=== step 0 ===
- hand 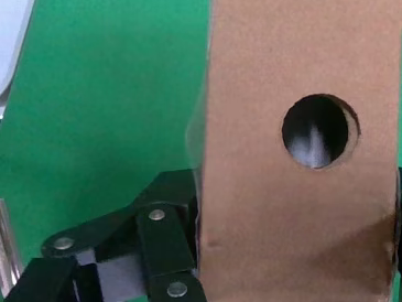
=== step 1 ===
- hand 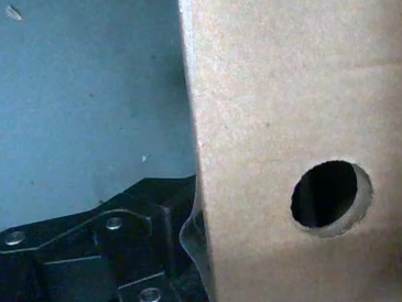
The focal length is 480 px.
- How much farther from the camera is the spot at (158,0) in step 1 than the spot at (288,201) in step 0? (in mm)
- 134 mm.
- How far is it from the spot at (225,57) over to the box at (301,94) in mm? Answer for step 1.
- Approx. 19 mm.
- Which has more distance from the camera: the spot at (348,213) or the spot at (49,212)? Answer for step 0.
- The spot at (49,212).
